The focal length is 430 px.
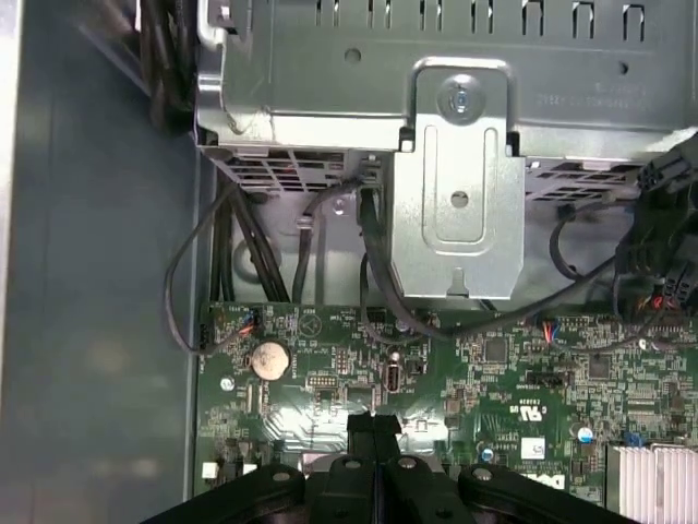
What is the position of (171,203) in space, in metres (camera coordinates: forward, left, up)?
(0.204, 0.084, 0.030)

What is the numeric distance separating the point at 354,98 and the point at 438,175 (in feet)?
0.138

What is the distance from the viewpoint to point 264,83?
157mm

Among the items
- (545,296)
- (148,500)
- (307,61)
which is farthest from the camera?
(545,296)

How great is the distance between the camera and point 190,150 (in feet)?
0.738

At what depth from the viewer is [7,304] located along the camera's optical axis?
10.7 centimetres

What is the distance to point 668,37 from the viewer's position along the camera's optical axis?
0.532 ft

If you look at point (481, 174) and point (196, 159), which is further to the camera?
point (196, 159)

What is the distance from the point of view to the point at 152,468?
7.54 inches

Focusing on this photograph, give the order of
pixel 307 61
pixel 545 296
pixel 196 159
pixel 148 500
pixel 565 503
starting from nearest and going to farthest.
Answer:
pixel 565 503, pixel 307 61, pixel 148 500, pixel 196 159, pixel 545 296

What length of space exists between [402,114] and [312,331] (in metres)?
0.129

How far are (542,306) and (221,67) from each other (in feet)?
0.630

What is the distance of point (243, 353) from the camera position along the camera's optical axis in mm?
240

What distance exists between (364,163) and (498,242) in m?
0.062

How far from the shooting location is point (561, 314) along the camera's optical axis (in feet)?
0.802

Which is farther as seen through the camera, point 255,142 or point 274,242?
point 274,242

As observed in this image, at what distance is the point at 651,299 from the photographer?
0.781 feet

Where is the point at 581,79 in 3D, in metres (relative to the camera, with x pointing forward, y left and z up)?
(0.161, -0.088, 0.071)

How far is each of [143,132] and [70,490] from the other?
13.1 centimetres

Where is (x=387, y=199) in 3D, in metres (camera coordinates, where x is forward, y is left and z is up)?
(0.168, -0.015, 0.026)

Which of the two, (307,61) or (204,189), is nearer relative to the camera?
(307,61)

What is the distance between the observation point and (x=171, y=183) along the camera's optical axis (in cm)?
20.3

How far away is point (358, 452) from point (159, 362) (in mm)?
114
